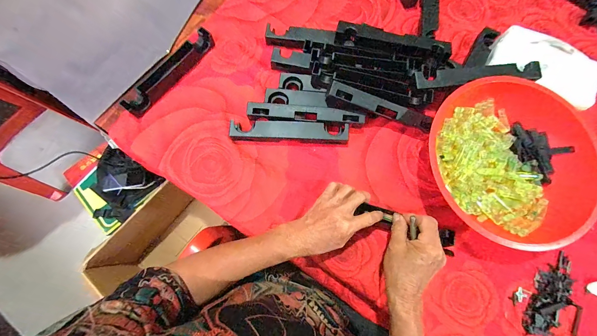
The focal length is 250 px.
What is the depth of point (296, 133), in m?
0.413
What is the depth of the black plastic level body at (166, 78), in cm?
44.1
